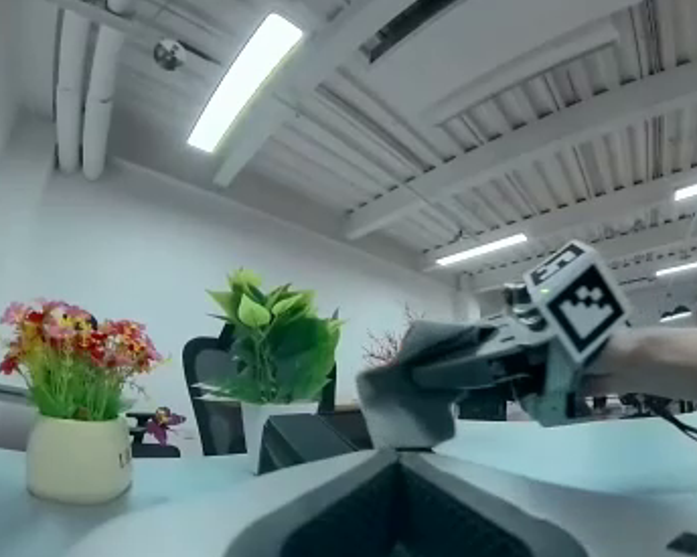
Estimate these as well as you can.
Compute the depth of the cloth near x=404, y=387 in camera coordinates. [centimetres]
27 centimetres
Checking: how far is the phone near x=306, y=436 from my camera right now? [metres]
0.24 metres
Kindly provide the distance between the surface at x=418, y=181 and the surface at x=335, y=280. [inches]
66 inches
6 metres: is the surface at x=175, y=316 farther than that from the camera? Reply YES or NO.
NO
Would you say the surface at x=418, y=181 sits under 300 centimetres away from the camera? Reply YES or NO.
NO
